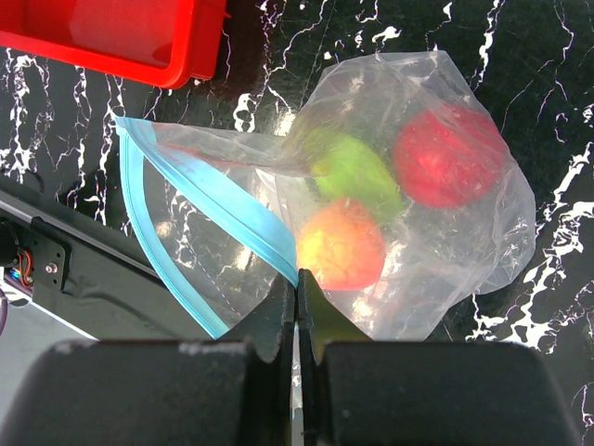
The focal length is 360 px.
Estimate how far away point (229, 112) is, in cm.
36.3
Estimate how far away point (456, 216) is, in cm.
33.7
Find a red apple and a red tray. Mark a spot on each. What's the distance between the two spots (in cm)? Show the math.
Red apple: pixel (450, 149), depth ≈ 32.7 cm
Red tray: pixel (155, 42), depth ≈ 36.8 cm
Difference in the image plane ≈ 30.7 cm
Depth difference = 36.8 − 32.7 = 4.1 cm
Total distance = √(difference in the image plane² + depth difference²) = √(30.7² + 4.1²) = 31.0 cm
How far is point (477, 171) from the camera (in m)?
0.32
